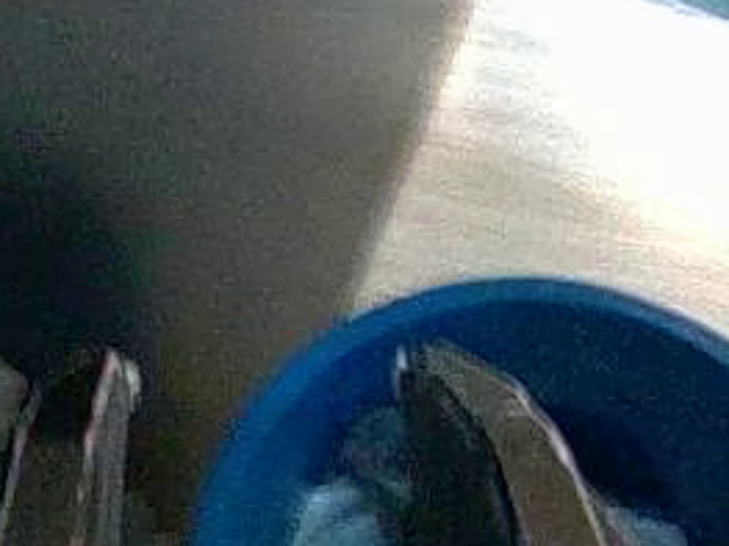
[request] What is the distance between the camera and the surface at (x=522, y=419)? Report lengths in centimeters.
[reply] 9.6 cm
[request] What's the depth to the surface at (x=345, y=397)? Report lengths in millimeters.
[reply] 548 mm
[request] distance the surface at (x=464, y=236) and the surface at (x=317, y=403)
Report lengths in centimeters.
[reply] 33.0 cm
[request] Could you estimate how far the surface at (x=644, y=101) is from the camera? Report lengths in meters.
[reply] 0.877 m
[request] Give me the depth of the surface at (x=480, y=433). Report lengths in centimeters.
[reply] 9.3 cm
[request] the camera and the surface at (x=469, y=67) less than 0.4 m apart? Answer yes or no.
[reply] No
